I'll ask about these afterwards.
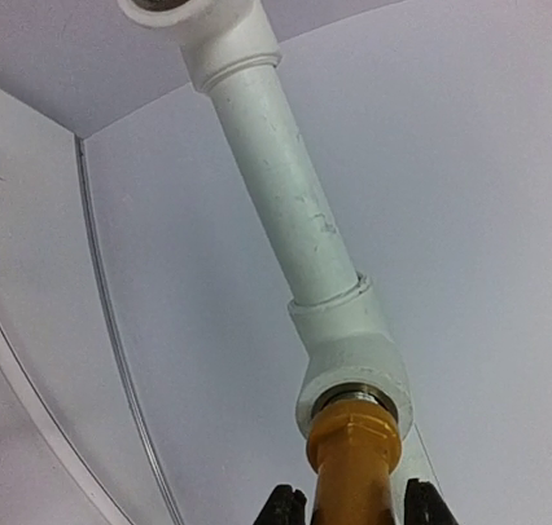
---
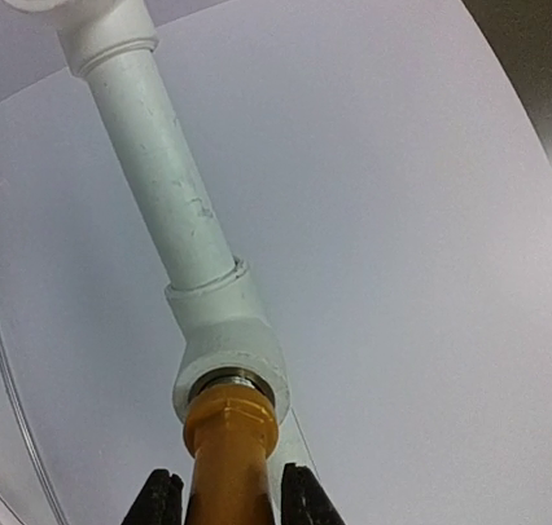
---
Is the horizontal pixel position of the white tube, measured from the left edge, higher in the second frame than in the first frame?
No
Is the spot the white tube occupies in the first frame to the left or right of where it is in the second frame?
Right
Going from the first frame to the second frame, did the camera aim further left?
No
